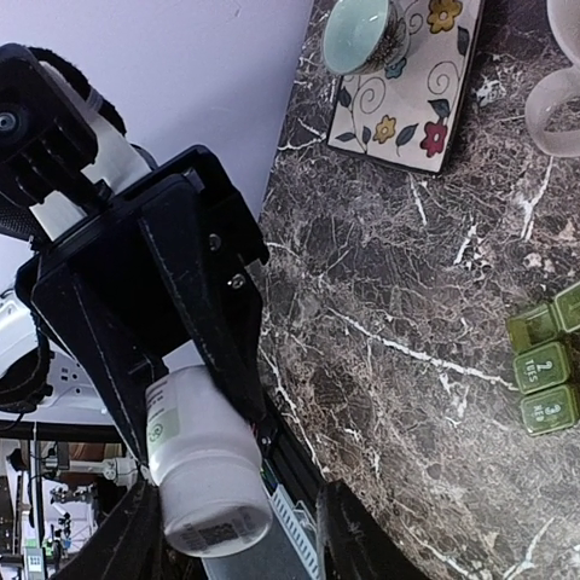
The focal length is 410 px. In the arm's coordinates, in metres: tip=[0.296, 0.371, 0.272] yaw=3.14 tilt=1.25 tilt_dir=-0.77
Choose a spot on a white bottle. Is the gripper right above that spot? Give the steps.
White bottle: at (202, 446)
Spot straight below the gripper: (239, 501)
Error right in the picture ≈ 0.002 m
Error up in the picture ≈ 0.014 m
Picture right, in the arm's axes = (cos(yaw), sin(yaw)) = (cos(3.14), sin(3.14)) = (-1.000, 0.002)
Picture up, in the arm's axes = (-sin(yaw), cos(yaw)) = (-0.002, -1.000)
Move = error right · picture right + error up · picture up = 0.002 · (-1.000, 0.002) + 0.014 · (-0.002, -1.000) = (-0.002, -0.014) m
Goal = tip + move = (0.296, 0.371) + (-0.002, -0.014) = (0.294, 0.357) m
Length of the move = √((-0.002)² + (-0.014)²) = 0.014 m
Lined up (within 0.02 m)? 0.014 < 0.02, so yes
